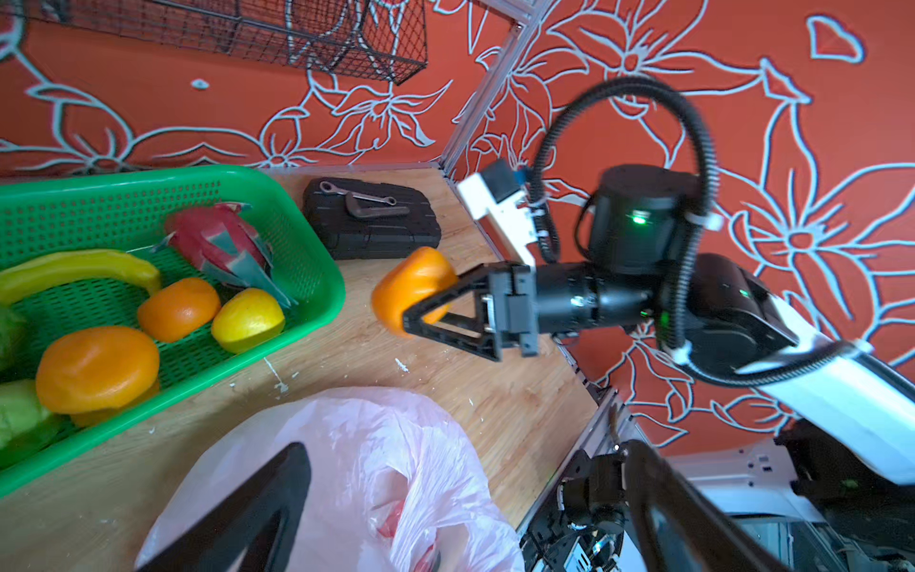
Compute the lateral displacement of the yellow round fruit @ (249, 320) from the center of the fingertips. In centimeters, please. Just about 25.4 centimeters to the left.
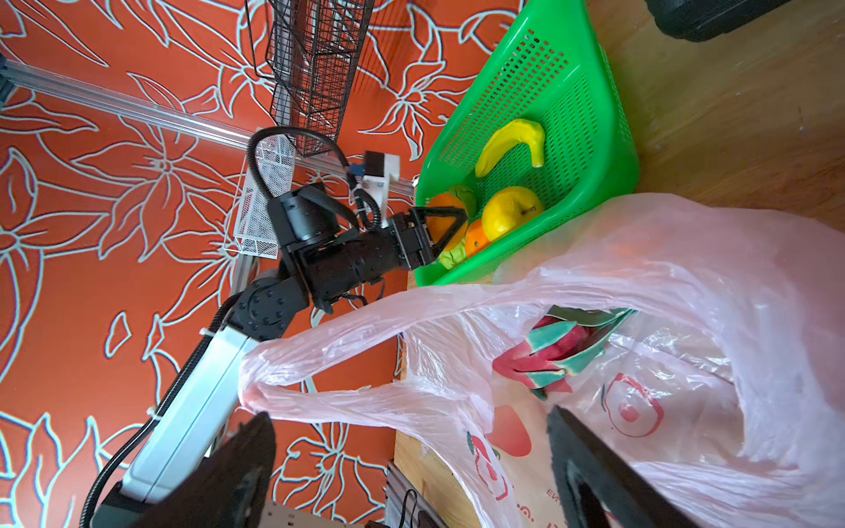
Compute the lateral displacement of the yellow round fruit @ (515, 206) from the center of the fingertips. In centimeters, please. Just about 12.8 centimeters to the right.
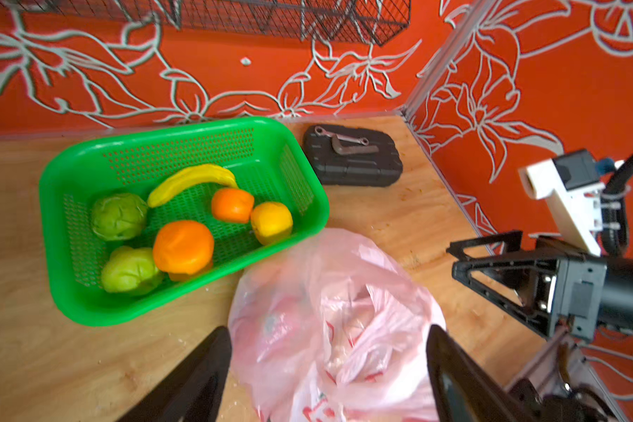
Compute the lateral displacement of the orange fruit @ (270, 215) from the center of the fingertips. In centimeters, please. Just about 9.3 centimeters to the left.
